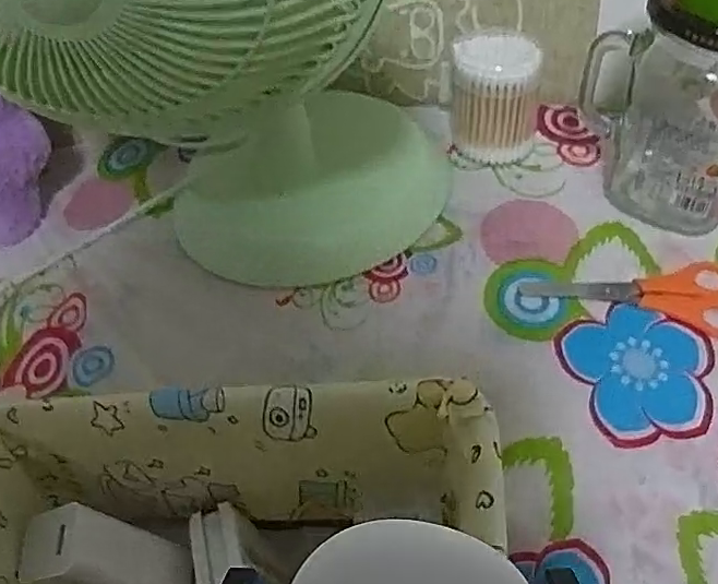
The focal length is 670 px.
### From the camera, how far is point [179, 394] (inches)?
9 inches.

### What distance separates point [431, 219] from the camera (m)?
0.39 meters.

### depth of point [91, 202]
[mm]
455 millimeters.

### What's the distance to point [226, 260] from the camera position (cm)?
39 centimeters.

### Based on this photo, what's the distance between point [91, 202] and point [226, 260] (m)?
0.14 meters.

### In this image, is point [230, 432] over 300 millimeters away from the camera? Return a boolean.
False

